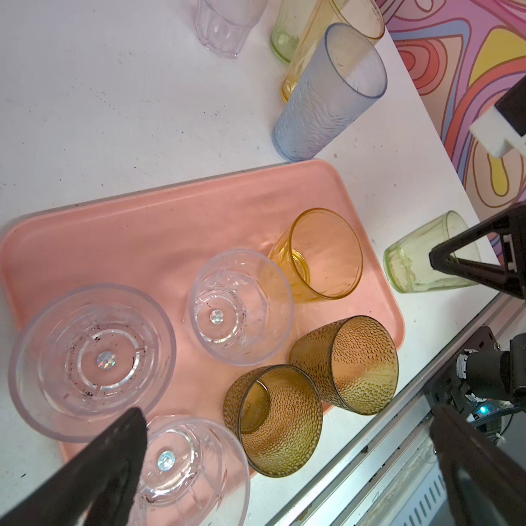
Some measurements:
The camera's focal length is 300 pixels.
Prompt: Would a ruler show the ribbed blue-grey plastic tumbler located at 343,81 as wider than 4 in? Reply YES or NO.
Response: NO

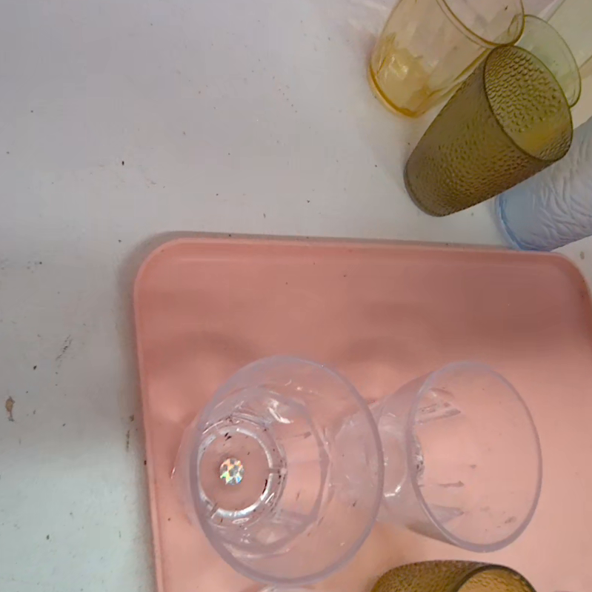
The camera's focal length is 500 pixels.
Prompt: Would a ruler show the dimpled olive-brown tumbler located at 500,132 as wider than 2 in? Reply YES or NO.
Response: YES

